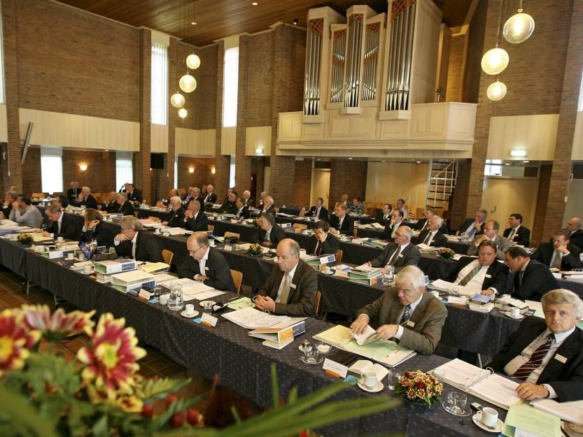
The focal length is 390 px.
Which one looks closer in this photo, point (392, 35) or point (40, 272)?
point (40, 272)

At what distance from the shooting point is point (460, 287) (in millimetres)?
4677

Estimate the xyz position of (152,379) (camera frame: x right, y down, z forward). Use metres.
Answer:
(-0.28, 0.33, 0.79)

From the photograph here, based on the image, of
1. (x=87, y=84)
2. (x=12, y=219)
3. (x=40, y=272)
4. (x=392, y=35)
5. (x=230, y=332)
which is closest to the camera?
(x=230, y=332)

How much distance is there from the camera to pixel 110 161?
16.2 metres

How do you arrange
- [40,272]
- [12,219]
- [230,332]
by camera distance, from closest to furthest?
[230,332] < [40,272] < [12,219]

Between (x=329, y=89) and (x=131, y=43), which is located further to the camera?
(x=131, y=43)

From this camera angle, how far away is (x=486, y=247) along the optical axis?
15.7 ft

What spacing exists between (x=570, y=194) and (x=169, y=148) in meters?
13.9

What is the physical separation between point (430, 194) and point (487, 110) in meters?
2.86

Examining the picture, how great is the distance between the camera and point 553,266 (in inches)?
261

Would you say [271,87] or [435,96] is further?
[271,87]

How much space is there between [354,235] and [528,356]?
5619 millimetres

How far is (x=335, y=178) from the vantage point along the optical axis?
16.0m

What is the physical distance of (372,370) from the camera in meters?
2.55

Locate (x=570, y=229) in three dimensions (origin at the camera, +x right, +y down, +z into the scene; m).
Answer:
(5.45, 0.22, 8.07)

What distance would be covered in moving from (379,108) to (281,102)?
4.11 meters

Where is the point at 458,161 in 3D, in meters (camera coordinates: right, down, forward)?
(4.95, -1.69, 12.04)

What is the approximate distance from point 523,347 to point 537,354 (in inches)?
5.1

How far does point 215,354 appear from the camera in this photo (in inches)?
120

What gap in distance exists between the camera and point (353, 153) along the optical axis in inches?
493

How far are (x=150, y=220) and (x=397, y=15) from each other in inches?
339

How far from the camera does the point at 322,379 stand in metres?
2.48
